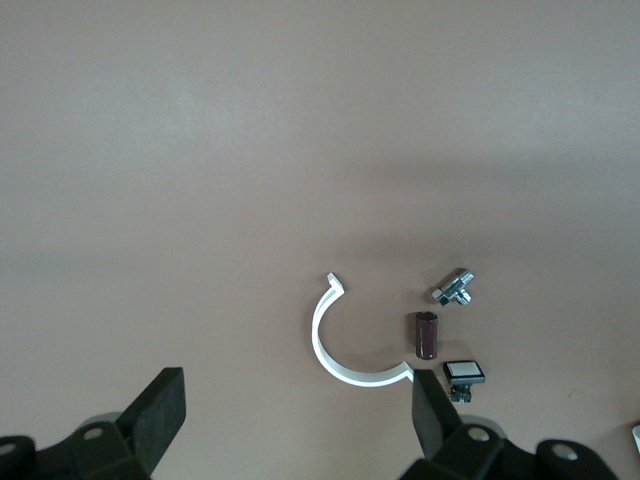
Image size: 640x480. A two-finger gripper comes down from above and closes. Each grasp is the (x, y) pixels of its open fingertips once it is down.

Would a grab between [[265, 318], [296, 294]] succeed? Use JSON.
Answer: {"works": false, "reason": "misses"}

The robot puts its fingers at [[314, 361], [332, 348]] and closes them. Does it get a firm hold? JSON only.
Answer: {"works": true}

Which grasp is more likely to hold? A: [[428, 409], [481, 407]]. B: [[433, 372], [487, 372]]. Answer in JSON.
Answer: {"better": "B", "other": "misses"}

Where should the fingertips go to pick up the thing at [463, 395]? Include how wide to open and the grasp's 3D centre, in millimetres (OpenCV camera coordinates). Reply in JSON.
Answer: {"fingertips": [[443, 388], [487, 365]], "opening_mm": 72, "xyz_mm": [207, 194, 561]}

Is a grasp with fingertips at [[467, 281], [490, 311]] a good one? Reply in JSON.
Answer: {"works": false, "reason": "finger_hits_object"}

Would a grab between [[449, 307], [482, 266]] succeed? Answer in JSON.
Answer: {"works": true}

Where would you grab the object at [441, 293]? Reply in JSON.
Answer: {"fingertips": [[439, 269], [464, 312]]}

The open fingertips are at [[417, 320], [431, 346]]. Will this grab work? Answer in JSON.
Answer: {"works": false, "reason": "too_narrow"}

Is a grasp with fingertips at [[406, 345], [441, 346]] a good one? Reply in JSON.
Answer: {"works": true}

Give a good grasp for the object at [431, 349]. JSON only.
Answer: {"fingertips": [[407, 334], [440, 332]]}

